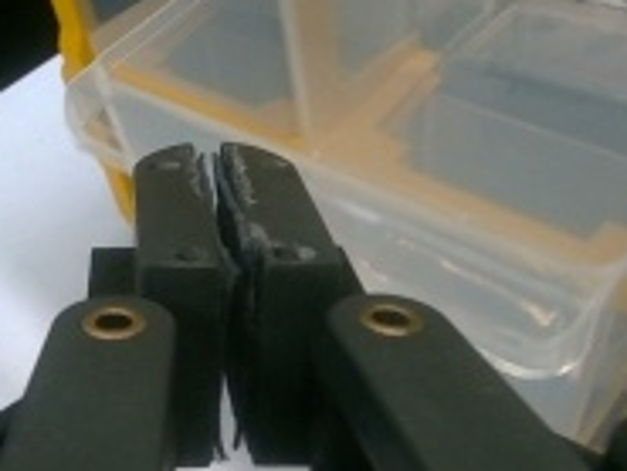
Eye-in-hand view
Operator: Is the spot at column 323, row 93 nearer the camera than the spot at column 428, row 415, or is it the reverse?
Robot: the spot at column 428, row 415
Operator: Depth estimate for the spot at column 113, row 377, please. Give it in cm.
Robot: 6.5 centimeters
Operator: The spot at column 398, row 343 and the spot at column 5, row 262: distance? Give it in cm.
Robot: 37.4 centimeters
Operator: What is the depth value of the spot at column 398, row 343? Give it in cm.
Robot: 7.6 centimeters
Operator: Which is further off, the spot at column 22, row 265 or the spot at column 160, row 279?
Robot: the spot at column 22, row 265
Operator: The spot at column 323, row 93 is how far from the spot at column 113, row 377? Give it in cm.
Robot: 17.8 centimeters
